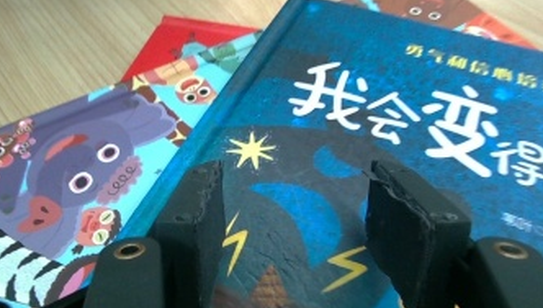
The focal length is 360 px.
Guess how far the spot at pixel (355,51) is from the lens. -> 16.2 centimetres
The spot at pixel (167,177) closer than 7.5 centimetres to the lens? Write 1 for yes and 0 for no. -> 0
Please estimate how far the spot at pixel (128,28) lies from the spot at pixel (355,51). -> 14.5 centimetres
